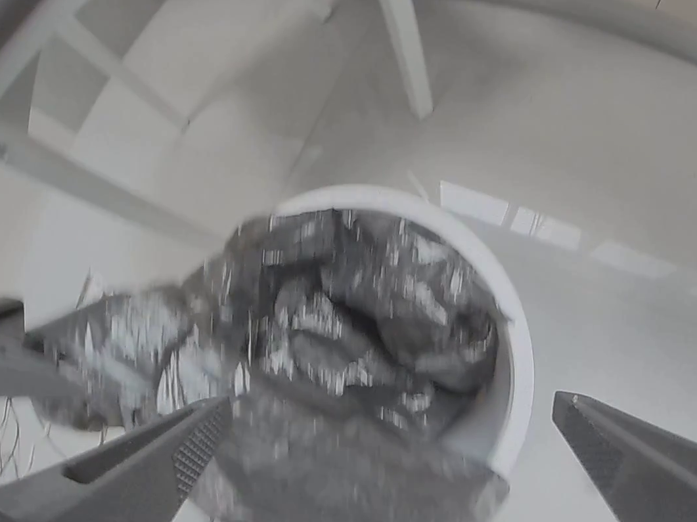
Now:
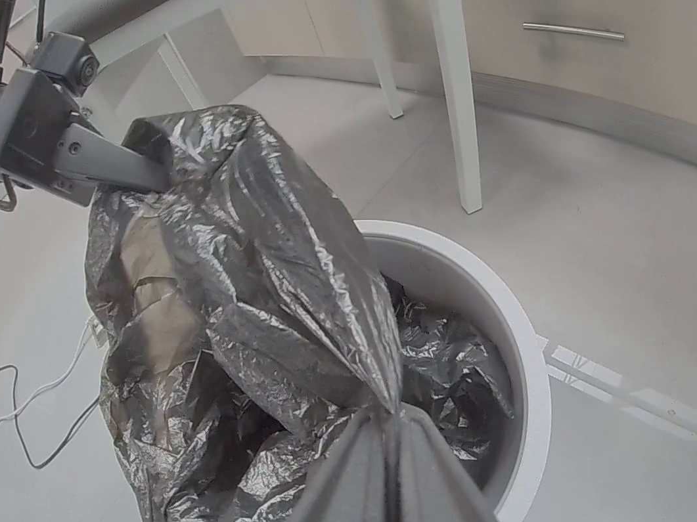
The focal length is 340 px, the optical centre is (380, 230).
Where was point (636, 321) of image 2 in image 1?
[596, 208]
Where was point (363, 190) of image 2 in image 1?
[306, 110]
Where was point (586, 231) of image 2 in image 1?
[542, 121]
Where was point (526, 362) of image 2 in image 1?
[510, 312]
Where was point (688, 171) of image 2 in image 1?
[639, 49]
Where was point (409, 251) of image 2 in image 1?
[382, 212]
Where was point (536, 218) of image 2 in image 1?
[490, 113]
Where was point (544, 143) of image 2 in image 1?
[489, 28]
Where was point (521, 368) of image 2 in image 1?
[506, 317]
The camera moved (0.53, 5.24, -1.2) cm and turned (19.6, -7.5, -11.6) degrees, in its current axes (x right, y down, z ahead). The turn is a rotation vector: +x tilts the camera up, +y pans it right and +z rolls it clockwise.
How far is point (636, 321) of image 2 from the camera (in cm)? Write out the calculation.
Match in image 1: (596, 208)
Lens distortion: too large to triangulate
Estimated depth ≈ 36.1 cm
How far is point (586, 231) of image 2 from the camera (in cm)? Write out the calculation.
Match in image 1: (542, 121)
Lens distortion: too large to triangulate
Estimated depth ≈ 45.9 cm
